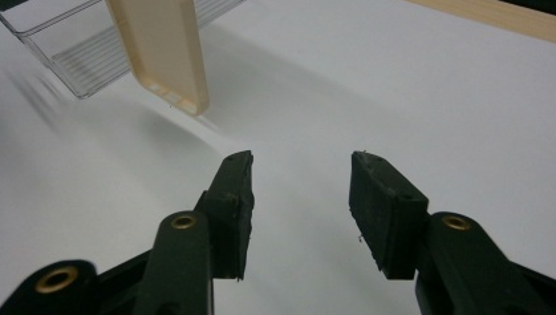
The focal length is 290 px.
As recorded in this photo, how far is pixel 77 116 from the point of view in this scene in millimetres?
271

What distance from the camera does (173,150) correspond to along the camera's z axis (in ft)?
0.786

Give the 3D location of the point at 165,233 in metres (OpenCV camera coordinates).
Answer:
(-0.026, 0.018, 0.067)

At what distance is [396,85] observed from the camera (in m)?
0.260

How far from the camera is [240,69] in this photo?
0.289 m

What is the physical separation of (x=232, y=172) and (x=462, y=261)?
0.205 feet

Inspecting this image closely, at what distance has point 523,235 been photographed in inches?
7.11

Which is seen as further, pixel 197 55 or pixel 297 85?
pixel 297 85

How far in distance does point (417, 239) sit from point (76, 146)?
0.914 ft

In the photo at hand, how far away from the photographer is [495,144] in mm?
218

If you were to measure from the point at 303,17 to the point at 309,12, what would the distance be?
1.3 centimetres

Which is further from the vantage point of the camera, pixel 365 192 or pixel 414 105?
pixel 414 105

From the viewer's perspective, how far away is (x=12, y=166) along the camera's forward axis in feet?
0.800

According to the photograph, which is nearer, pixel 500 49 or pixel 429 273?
pixel 429 273

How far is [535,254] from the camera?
0.174m

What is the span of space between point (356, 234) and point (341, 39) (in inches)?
8.24

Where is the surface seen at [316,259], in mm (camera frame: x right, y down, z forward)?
(24, 65, 183)
